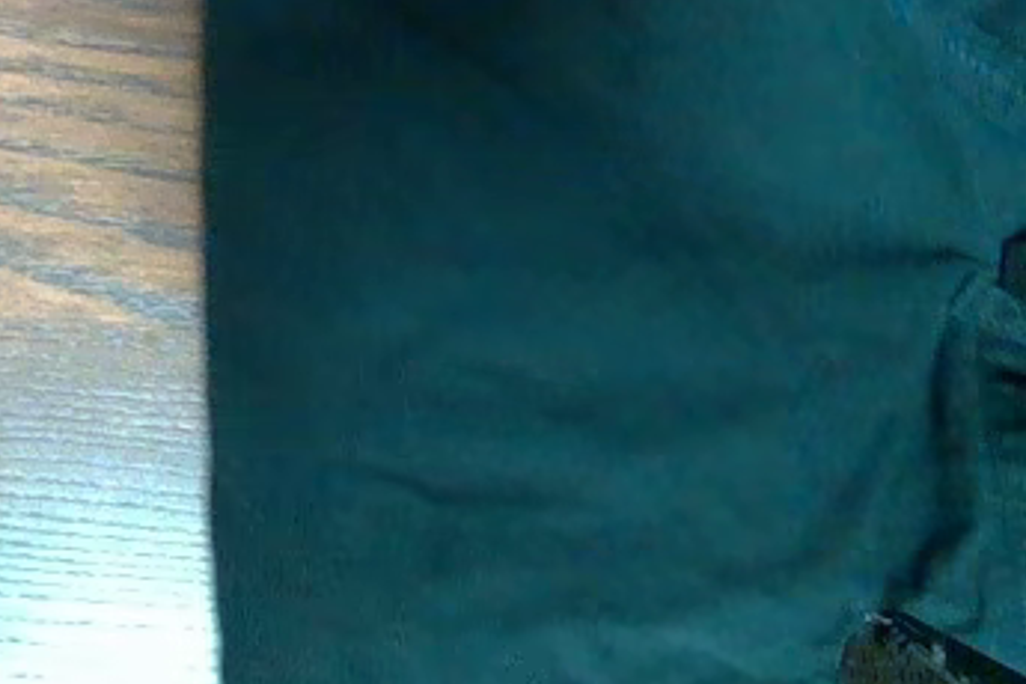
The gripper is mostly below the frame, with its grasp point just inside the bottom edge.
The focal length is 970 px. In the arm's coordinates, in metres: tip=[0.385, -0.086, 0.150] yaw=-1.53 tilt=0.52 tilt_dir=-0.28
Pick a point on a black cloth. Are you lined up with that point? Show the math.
Black cloth: pixel (682, 55)
Going straight down, the gripper lands at: (301, 477)
Offset right in the image ~ 0.101 m
Offset up in the image ~ 0.116 m
Image right, in the arm's axes = (cos(yaw), sin(yaw)) = (cos(-1.53), sin(-1.53)) = (0.041, -0.999)
Image up, in the arm's axes = (-sin(yaw), cos(yaw)) = (0.999, 0.041)
Move = offset right * image right + offset up * image up = 0.101 * (0.041, -0.999) + 0.116 * (0.999, 0.041) = (0.120, -0.096) m
Goal = tip + move = (0.385, -0.086) + (0.120, -0.096) = (0.505, -0.182) m
Distance to move = sqrt(0.120**2 + (-0.096)**2) = 0.154 m
Lined up (within 0.02 m)? 0.154 >= 0.02, so no
